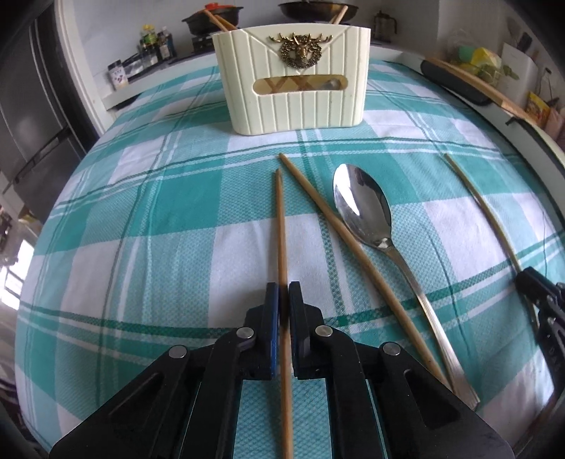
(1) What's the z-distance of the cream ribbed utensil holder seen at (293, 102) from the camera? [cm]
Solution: 19.9 cm
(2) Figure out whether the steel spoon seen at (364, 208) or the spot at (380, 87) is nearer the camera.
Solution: The steel spoon seen at (364, 208)
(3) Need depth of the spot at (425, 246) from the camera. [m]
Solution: 0.134 m
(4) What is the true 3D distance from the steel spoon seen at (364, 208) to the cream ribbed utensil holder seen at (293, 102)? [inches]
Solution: 5.5 in
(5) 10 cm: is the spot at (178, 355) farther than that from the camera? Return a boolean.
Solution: False
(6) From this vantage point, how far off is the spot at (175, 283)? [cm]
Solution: 13.5 cm
